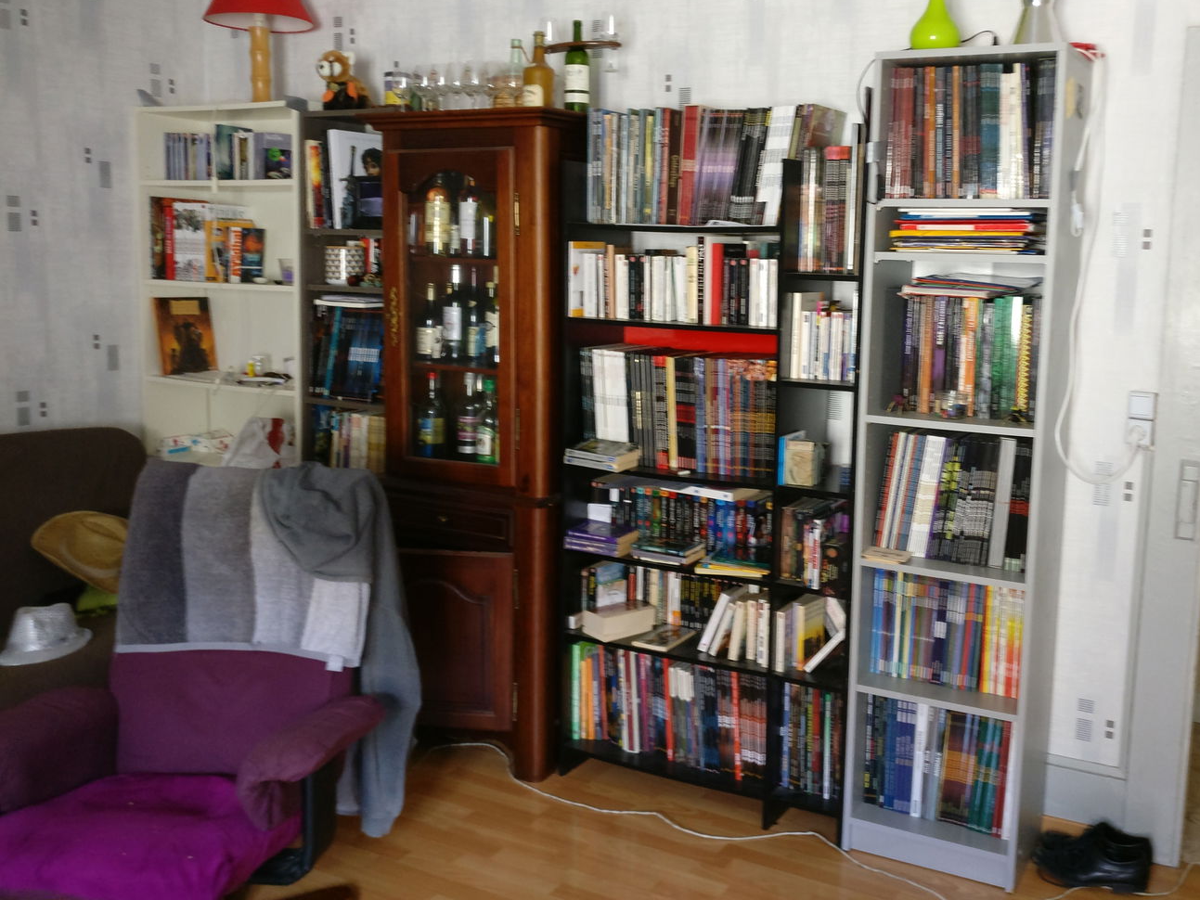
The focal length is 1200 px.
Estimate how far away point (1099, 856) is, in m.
2.981
